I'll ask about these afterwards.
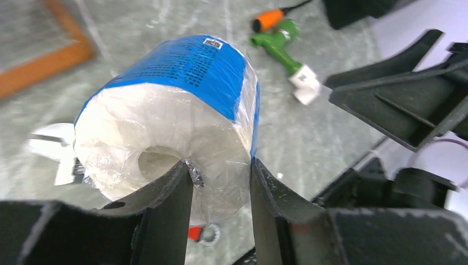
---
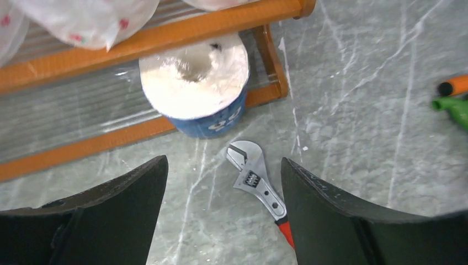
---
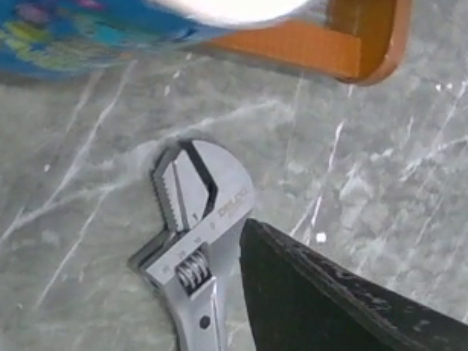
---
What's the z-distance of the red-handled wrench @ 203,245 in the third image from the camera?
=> 30.1 cm
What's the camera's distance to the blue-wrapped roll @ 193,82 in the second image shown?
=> 22.1 cm
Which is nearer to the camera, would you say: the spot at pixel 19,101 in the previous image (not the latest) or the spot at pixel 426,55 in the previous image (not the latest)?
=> the spot at pixel 19,101 in the previous image (not the latest)
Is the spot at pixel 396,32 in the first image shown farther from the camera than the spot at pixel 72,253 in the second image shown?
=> yes
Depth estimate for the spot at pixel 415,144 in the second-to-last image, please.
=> 36.3 cm
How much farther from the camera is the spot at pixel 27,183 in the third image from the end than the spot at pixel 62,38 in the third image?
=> 8.0 cm
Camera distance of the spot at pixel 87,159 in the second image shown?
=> 33.5 cm
